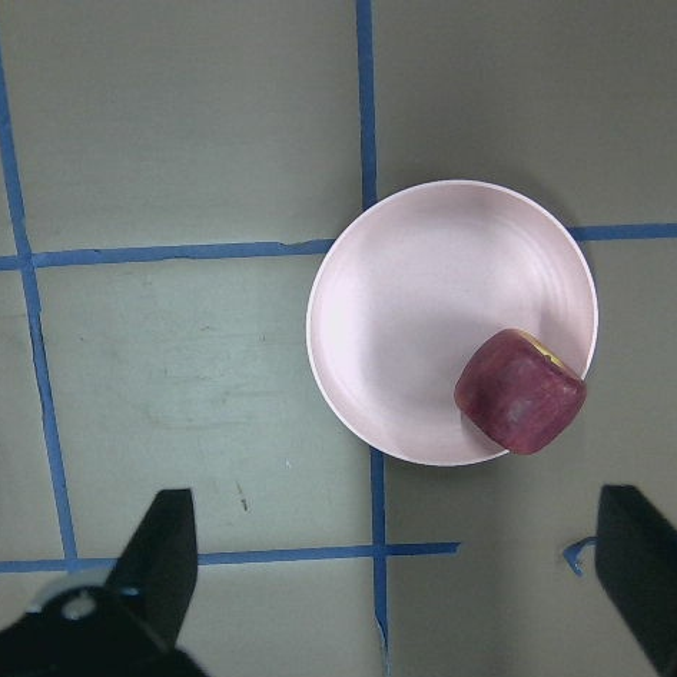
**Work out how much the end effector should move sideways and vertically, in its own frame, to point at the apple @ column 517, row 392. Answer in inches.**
right by 3.5 inches / down by 1.8 inches

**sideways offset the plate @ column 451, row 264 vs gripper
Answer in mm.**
right by 54 millimeters

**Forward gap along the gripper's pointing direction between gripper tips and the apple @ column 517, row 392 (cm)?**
25.1 centimeters

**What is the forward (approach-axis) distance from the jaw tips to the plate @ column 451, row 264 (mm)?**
318 millimeters

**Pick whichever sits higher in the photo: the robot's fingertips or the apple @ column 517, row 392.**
the apple @ column 517, row 392

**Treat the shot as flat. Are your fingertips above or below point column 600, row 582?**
above

